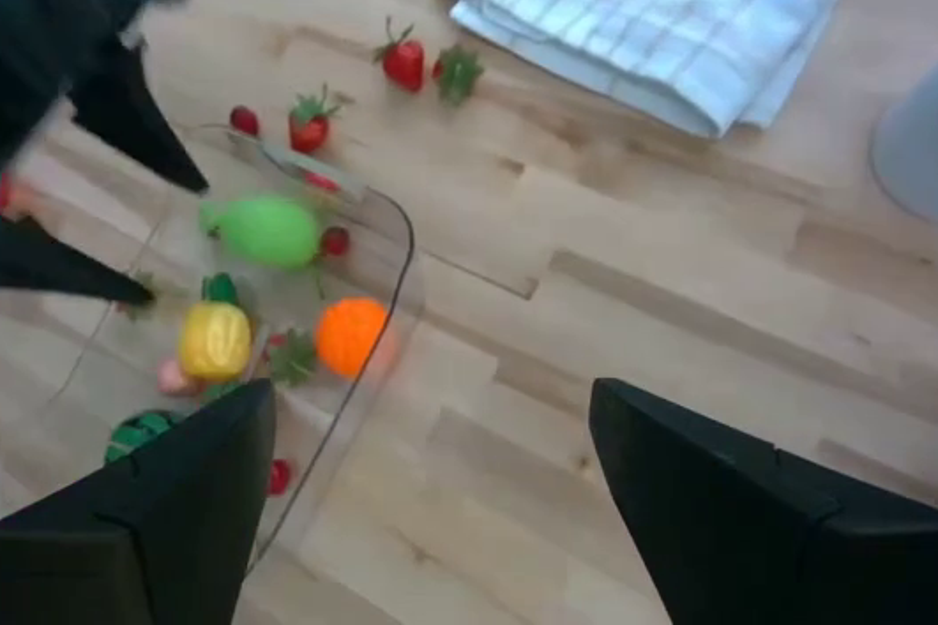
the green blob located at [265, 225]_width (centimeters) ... 4.3
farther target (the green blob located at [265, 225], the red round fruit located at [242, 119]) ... red round fruit
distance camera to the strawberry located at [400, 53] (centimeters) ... 40.8
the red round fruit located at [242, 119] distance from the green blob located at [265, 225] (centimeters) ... 13.2
